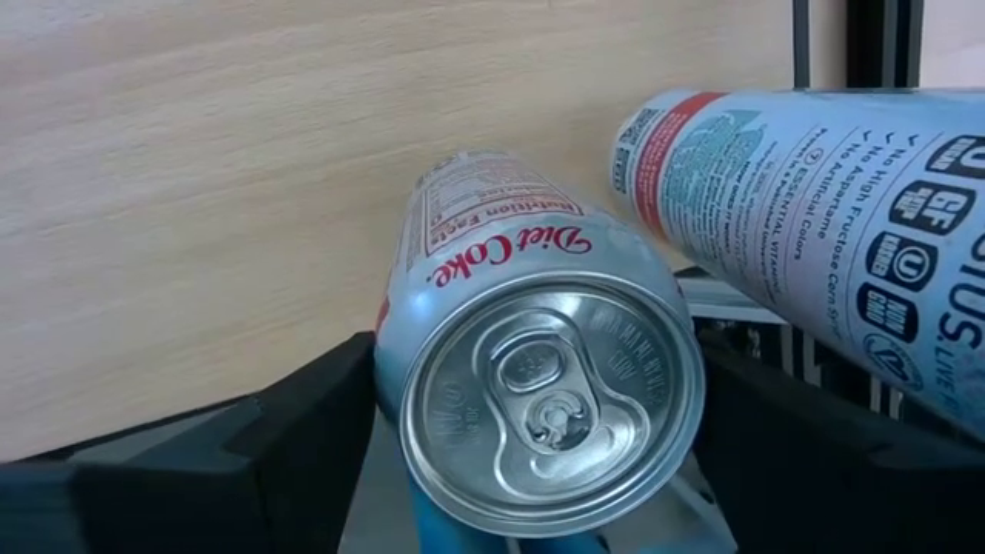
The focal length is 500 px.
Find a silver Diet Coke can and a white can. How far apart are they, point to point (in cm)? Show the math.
Silver Diet Coke can: at (542, 374), depth ≈ 8.5 cm
White can: at (811, 191), depth ≈ 9.6 cm
Difference across the image ≈ 6.3 cm
Depth difference = 9.6 - 8.5 = 1.1 cm
Straight-line distance = √(difference across the image² + depth difference²) = √(6.3² + 1.1²) = 6.4 cm
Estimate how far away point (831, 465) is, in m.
0.063
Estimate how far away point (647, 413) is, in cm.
8.8
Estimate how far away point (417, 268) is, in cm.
9.0
